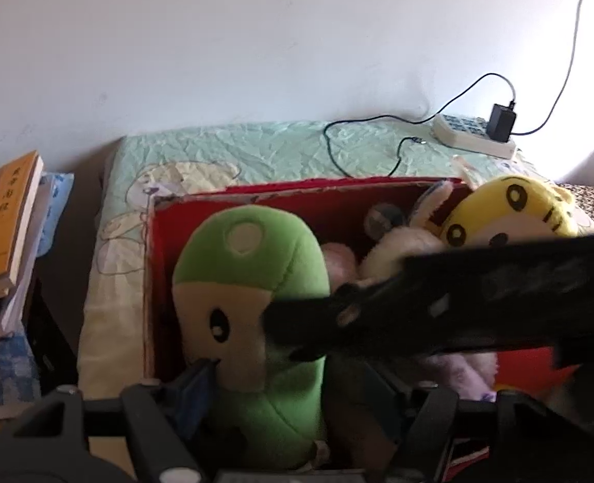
Prompt: The green plush toy located at column 254, row 307 is how far from the camera? No need to be exact.
Response: 13 centimetres

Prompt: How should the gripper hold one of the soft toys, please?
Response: Gently, around its soft body.

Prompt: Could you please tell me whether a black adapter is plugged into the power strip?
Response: Yes, a black adapter is plugged into it.

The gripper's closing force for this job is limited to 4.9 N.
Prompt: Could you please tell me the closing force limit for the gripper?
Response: The closing force limit is 4.9 N.

Prompt: 200 centimetres — is the power strip located at column 473, row 134 closer than that to the camera?
Response: Yes

Prompt: Distance of the red box located at column 283, row 188 from the lens? No need to be exact.
Response: 25 centimetres

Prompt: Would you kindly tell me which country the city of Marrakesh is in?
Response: Morocco.

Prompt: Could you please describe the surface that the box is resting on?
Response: The box rests on a surface covered with a pale green, patterned cloth.

